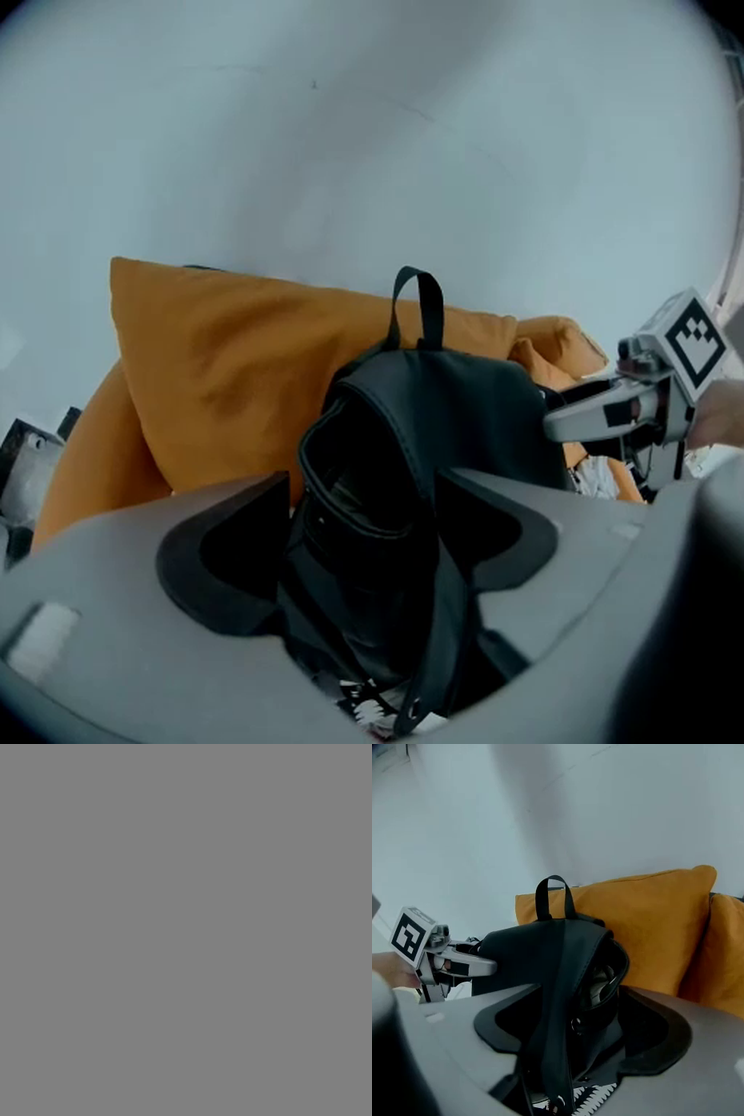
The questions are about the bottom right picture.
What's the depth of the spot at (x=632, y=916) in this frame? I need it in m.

About 0.139m.

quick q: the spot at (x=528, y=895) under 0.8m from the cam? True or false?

True.

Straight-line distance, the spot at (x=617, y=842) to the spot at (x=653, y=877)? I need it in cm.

About 14.4cm.

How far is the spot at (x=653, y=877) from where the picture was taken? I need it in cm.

About 12.6cm.

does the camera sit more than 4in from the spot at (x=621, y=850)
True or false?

True.

